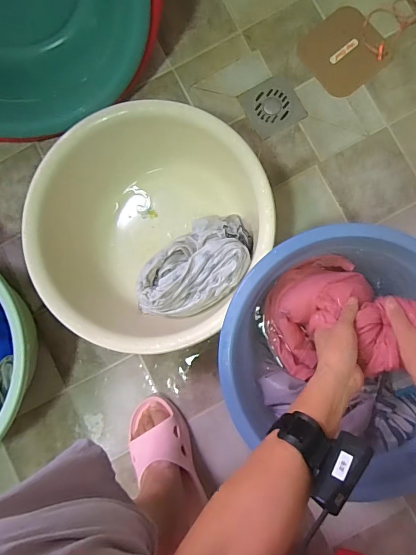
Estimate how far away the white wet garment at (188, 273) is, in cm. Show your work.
Opposite edges: (143, 312), (245, 226)
Actual size ≈ 22.8 cm
Size in the image = sqrt((245 - 143)^2 + (312 - 226)^2) = 133 px
Focal length ≈ 380 px
Distance from the camera = focal length * actual size / size in the image = 380 * 22.8 / 133 = 65.1 cm
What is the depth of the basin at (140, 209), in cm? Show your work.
Opposite edges: (148, 99), (148, 355)
Actual size ≈ 43.8 cm
Size in the image = 355 - 99 = 256 px
Distance from the camera = focal length * actual size / size in the image = 380 * 43.8 / 256 = 65.0 cm
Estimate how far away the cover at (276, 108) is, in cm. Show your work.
Opposite edges: (247, 118), (296, 92)
Actual size ≈ 10.5 cm
Size in the image = sqrt((296 - 247)^2 + (118 - 92)^2) = 55 px
Distance from the camera = focal length * actual size / size in the image = 380 * 10.5 / 55 = 72.5 cm
